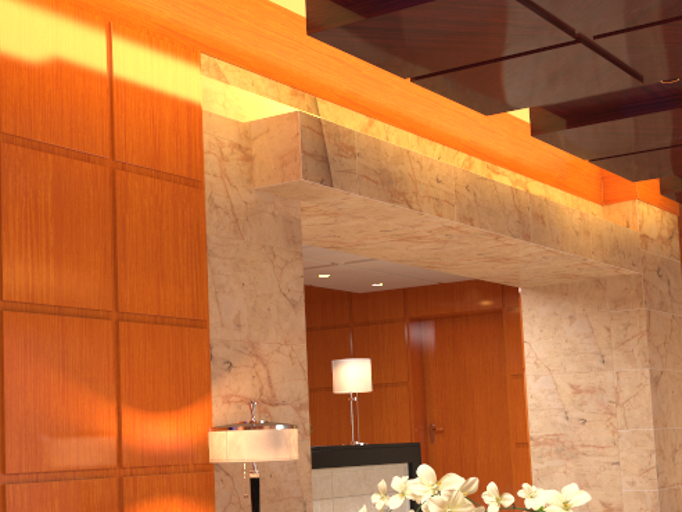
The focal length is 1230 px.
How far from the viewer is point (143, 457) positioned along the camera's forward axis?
630 cm

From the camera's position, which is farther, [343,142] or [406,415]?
[406,415]

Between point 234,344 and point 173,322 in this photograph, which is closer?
point 173,322

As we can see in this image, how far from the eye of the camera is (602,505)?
12483 mm

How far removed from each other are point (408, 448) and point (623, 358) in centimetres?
241

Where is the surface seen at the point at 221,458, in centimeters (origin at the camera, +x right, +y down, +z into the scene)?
(-59, 100, 598)

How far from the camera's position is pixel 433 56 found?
6.92m

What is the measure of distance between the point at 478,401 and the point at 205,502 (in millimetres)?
8805

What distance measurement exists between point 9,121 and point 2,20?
19.3 inches

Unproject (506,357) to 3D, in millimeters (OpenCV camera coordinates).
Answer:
(1947, 1200, 14651)

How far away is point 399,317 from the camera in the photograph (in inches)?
608

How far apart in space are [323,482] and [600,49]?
5065 millimetres

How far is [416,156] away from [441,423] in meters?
7.32

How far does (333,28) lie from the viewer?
6.36 metres

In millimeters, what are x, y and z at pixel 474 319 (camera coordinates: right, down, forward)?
(1641, 791, 15290)

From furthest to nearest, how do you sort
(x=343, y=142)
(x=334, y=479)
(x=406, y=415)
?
(x=406, y=415)
(x=334, y=479)
(x=343, y=142)

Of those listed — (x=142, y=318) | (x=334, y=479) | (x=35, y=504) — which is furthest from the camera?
(x=334, y=479)

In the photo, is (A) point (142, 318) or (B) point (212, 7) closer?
(A) point (142, 318)

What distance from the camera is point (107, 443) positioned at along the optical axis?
6.08 m

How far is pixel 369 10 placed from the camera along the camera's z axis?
6.25 m

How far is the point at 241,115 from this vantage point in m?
7.52

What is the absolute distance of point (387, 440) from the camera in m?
15.3

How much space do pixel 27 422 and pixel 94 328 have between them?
0.67 m
